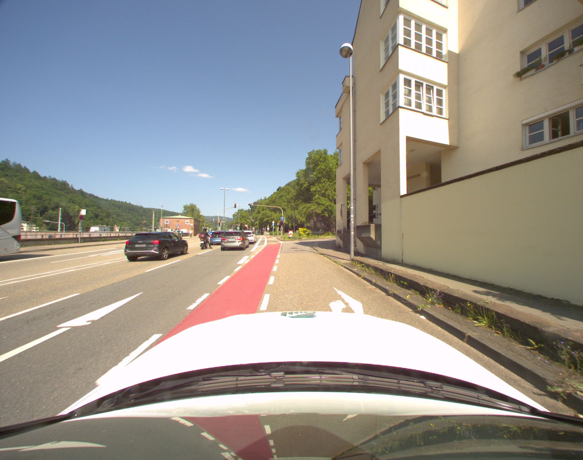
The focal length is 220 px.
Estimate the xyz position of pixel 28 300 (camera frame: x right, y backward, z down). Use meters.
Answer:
(-6.11, -4.99, 1.61)

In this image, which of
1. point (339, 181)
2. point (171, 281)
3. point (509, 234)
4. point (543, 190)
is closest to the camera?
point (543, 190)

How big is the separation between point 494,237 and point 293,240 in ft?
79.6

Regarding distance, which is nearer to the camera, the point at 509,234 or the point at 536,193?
the point at 536,193

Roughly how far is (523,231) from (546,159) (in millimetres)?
1479

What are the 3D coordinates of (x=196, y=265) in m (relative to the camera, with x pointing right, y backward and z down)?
(-4.35, -9.51, 1.57)

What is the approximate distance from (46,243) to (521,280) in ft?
106

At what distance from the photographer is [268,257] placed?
12.0 m

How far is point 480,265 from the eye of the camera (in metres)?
5.71

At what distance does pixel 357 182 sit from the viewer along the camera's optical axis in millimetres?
13451

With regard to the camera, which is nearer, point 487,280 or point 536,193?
point 536,193

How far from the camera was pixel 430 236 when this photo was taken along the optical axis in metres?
7.44

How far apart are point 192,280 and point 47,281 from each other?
4.55 meters

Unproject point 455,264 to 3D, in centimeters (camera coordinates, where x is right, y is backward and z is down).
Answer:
(472, -644, 105)

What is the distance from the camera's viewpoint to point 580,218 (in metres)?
3.88

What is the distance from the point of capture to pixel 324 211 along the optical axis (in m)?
33.4

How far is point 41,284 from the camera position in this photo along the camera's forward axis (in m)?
6.42

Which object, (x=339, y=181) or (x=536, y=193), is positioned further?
(x=339, y=181)

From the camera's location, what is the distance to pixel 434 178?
15.2 m

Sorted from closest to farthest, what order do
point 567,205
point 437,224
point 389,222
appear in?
1. point 567,205
2. point 437,224
3. point 389,222

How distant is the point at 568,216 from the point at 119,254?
2025 cm

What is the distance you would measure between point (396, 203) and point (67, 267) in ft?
47.5

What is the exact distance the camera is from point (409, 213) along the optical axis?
28.1 ft
